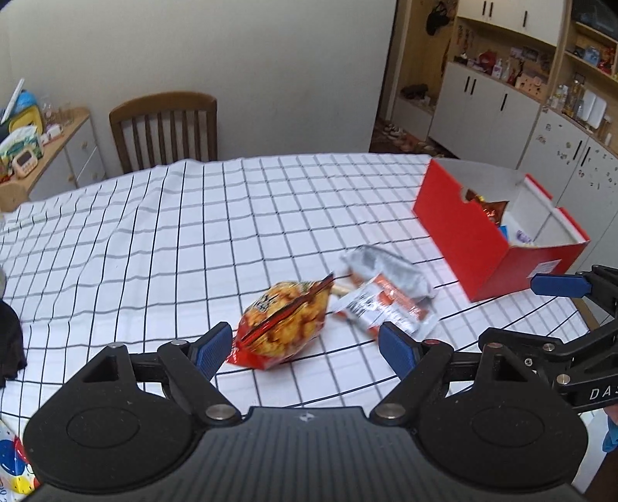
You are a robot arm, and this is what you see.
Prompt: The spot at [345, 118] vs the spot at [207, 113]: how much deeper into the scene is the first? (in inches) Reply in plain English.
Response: By about 13.7 inches.

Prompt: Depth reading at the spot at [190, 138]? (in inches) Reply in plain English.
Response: Somewhere near 39.8 inches.

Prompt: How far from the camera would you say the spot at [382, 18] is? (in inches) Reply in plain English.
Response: Roughly 35.9 inches.

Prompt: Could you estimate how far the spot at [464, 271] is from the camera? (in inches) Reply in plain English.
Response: Depth: 14.3 inches.

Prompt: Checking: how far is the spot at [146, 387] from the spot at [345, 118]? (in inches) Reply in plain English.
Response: About 52.6 inches apart.

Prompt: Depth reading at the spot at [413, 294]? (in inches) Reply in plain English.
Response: That's 12.7 inches.

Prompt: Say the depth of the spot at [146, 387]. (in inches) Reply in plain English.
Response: The depth is 9.2 inches.

